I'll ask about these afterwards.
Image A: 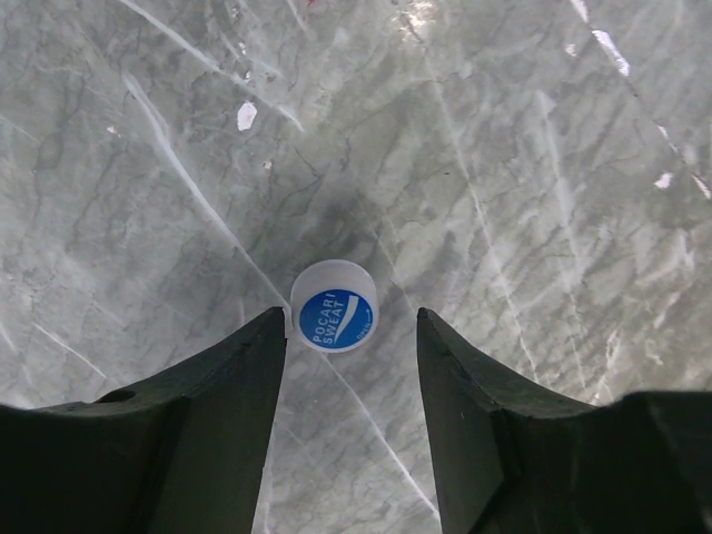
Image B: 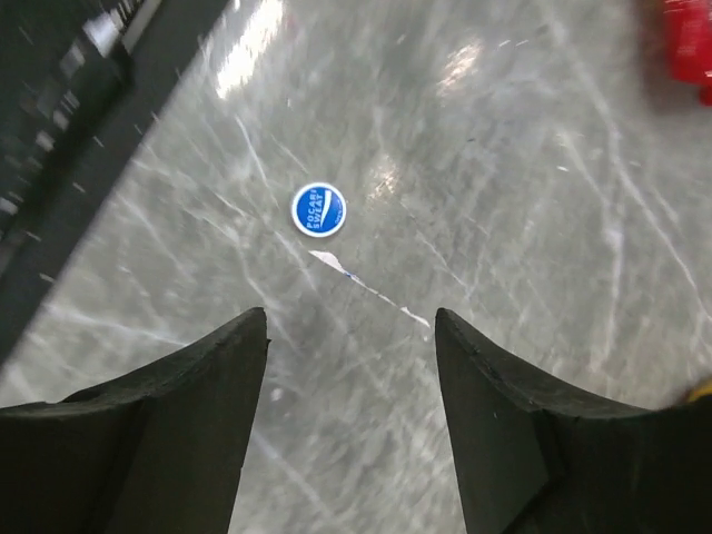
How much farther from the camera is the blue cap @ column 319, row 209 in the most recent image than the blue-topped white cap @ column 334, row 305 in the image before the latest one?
99 millimeters
